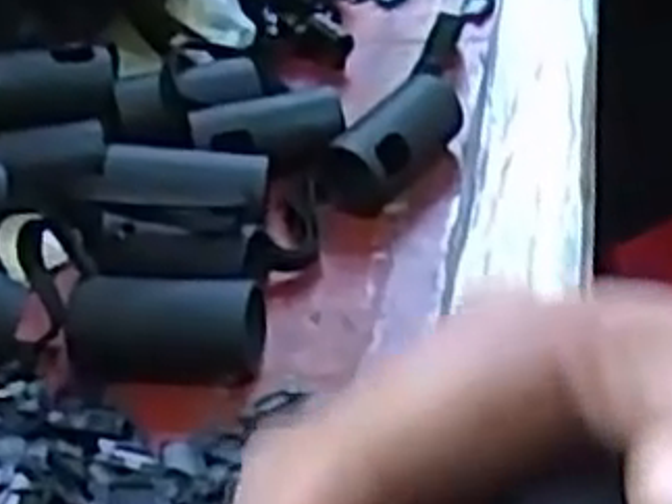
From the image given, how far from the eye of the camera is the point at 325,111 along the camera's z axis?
54.4 cm

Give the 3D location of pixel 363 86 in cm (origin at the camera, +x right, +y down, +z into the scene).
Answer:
(1.2, -7.6, 62.3)

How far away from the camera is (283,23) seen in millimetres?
624

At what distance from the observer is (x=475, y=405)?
22.5 centimetres

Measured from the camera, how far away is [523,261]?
47.6cm

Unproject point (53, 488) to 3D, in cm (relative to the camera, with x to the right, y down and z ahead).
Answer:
(-8.0, 6.6, 39.7)

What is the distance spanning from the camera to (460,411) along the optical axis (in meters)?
0.22

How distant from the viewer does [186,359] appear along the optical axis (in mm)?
456

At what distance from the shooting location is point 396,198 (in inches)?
20.74

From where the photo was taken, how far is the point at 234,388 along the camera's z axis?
0.46 metres

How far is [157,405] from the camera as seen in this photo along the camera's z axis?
18.06 inches

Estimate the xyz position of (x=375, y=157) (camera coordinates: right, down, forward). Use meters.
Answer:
(0.015, -0.035, 0.510)
